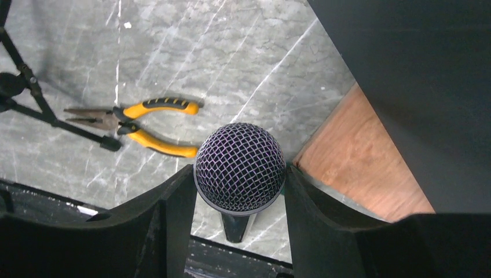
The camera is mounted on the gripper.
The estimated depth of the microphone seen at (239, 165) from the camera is 124mm.
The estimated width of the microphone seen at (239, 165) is 48mm.
